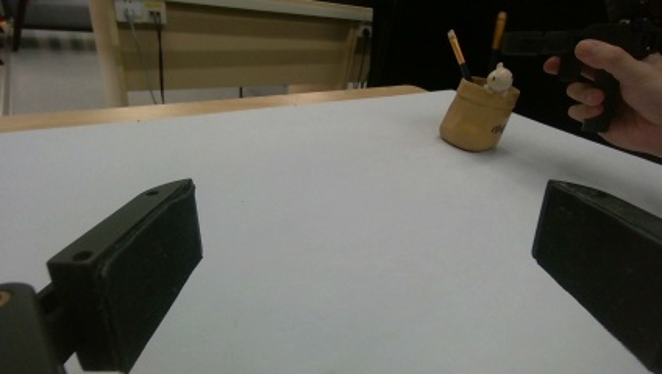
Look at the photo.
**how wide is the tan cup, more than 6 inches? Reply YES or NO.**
NO.

